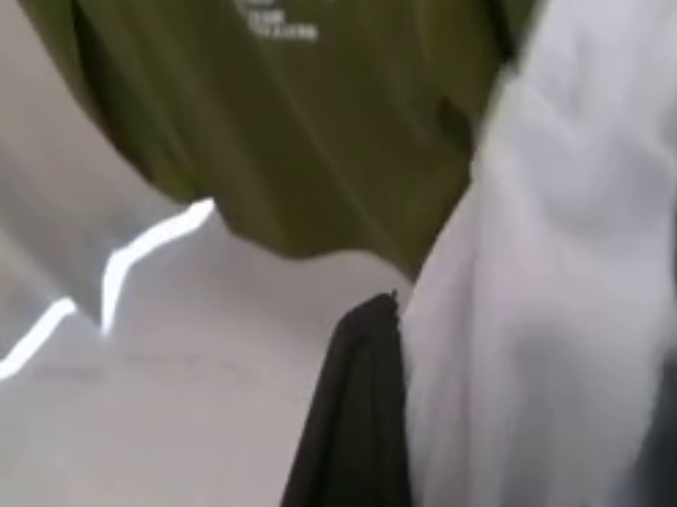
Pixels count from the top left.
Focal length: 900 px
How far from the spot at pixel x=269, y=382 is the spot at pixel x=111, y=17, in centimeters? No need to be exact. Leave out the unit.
78
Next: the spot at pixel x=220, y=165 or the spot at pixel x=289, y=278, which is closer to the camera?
spot at pixel x=220, y=165
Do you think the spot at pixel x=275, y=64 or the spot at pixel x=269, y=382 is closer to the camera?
spot at pixel x=275, y=64
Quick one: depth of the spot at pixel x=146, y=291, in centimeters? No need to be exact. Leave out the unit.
155
